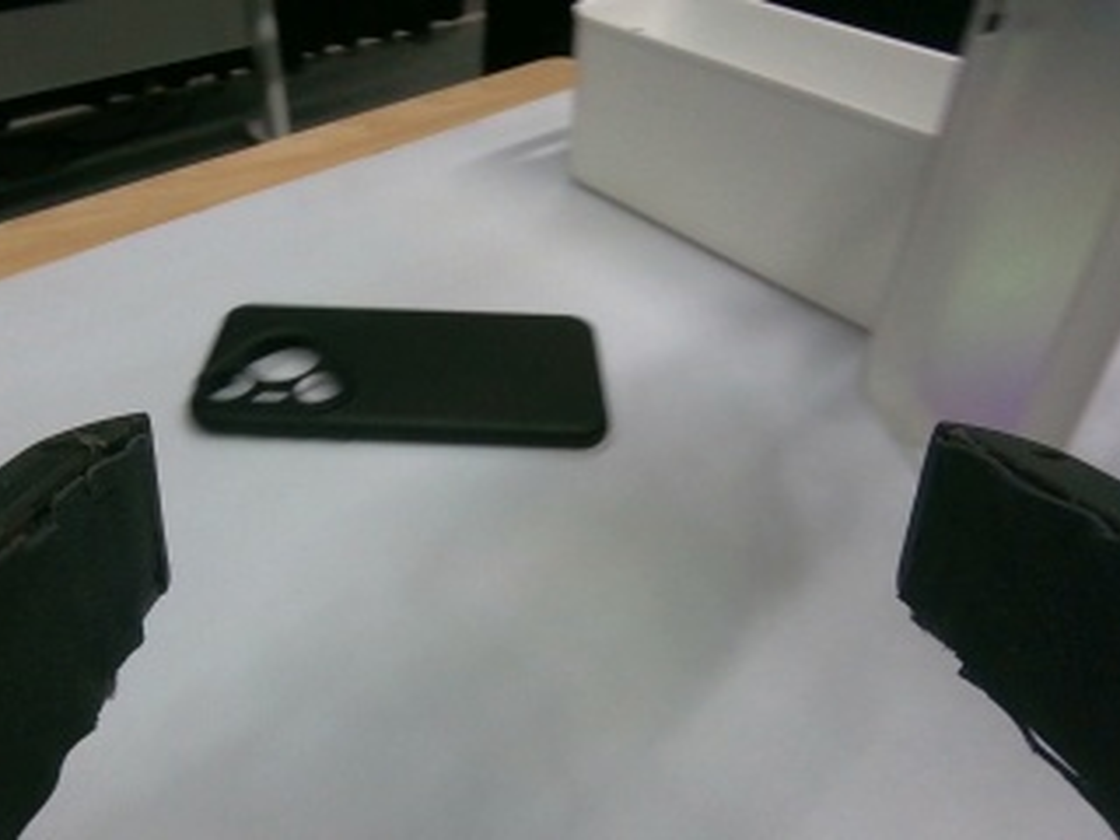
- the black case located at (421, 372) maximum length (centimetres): 16
